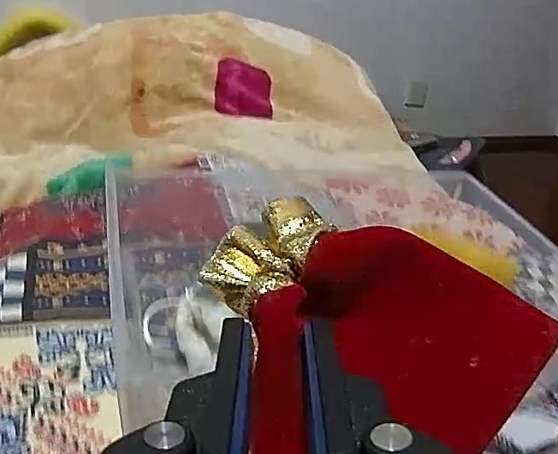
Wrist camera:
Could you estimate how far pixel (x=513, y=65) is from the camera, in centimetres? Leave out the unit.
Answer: 190.2
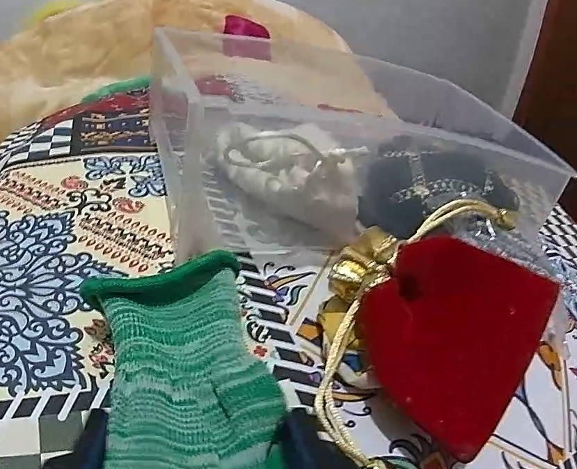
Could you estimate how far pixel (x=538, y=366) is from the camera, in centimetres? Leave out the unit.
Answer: 19.1
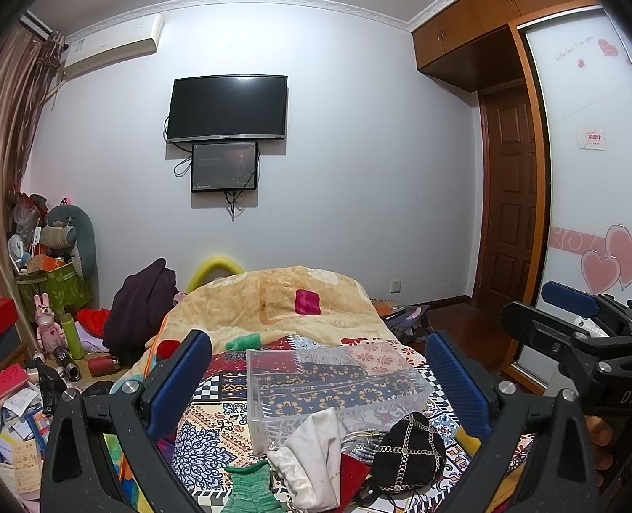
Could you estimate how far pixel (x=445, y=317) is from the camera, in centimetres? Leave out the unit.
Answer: 194.0
